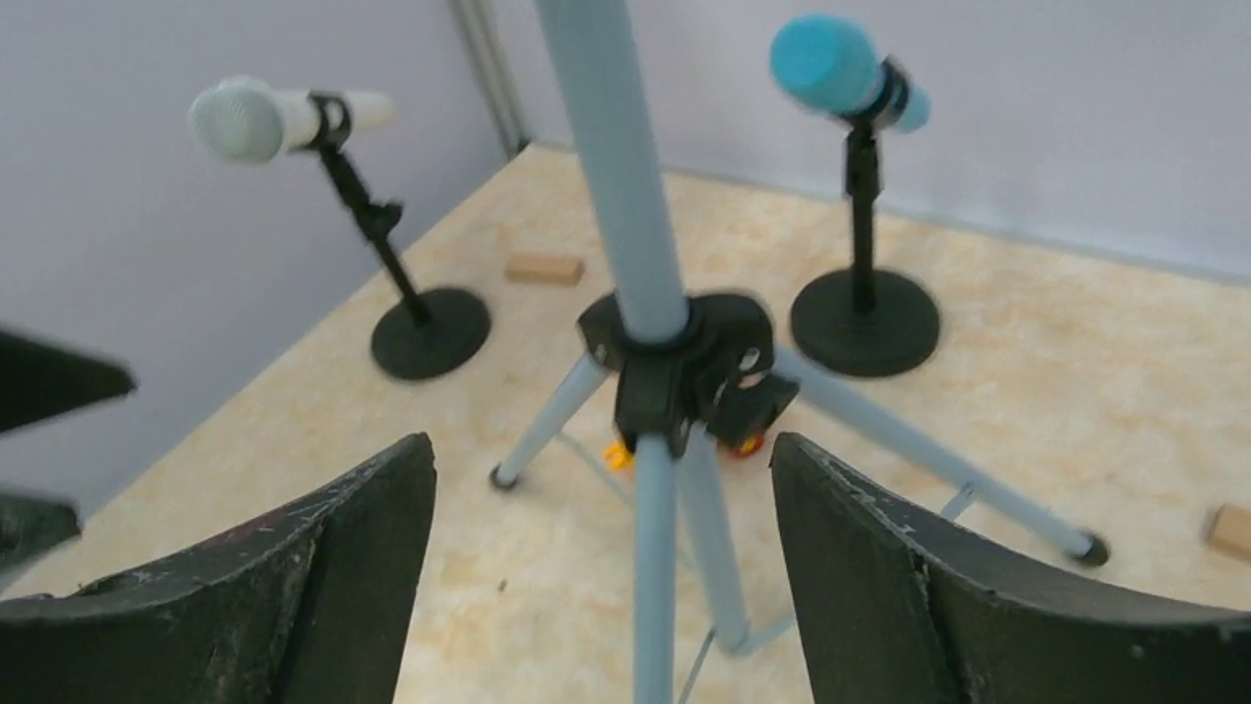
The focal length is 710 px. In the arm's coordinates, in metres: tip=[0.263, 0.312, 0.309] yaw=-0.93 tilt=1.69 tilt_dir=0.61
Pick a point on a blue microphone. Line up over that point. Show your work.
Blue microphone: pixel (831, 73)
Spot straight below the gripper: (675, 648)
Gap right in the image ≈ 0.098 m
Gap up in the image ≈ 0.235 m
Image right, in the arm's axes = (cos(yaw), sin(yaw)) = (cos(-0.93), sin(-0.93)) = (0.598, -0.802)
Image up, in the arm's axes = (-sin(yaw), cos(yaw)) = (0.802, 0.598)
Move = gap right × image right + gap up × image up = 0.098 × (0.598, -0.802) + 0.235 × (0.802, 0.598) = (0.247, 0.062) m
Target = tip + move = (0.263, 0.312) + (0.247, 0.062) = (0.510, 0.374) m
Length of the move = √(0.247² + 0.062²) = 0.255 m
Lined up before the move (within 0.02 m)? 0.255 ≥ 0.02, so no
